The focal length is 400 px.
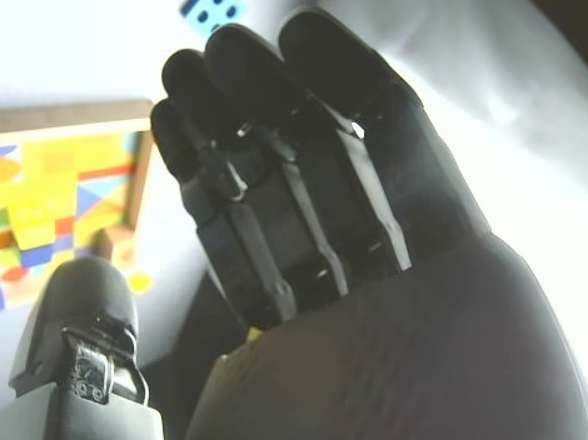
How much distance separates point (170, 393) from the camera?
3.529ft

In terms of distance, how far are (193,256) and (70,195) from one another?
1.161ft

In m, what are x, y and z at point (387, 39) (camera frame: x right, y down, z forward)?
(0.099, -0.193, 0.441)

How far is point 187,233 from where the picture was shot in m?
0.669

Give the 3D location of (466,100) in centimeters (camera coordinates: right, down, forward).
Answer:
(18.0, -12.5, 43.0)

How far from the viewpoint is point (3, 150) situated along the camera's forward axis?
32.7cm

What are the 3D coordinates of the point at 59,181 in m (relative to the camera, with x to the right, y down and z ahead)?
(-0.228, -0.037, 0.392)

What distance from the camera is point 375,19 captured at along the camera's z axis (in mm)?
425

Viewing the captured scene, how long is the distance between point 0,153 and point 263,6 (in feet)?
0.888

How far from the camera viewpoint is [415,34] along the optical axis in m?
0.430

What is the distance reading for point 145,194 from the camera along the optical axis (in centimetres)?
46.7

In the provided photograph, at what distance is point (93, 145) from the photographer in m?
0.385

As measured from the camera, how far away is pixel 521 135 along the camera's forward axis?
1.355 ft

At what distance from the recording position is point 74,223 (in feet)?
1.480
